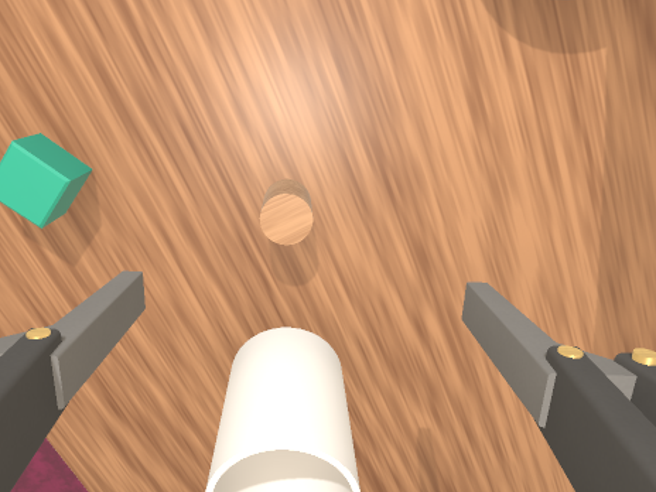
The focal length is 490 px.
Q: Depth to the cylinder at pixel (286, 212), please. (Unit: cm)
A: About 23.7 cm from the camera.
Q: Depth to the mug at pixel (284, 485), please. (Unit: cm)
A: About 26.4 cm from the camera.
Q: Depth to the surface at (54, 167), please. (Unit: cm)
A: About 22.8 cm from the camera.
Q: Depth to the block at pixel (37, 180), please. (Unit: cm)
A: About 22.6 cm from the camera.
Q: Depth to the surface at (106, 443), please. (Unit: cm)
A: About 31.6 cm from the camera.
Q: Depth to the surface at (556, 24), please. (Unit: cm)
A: About 24.8 cm from the camera.
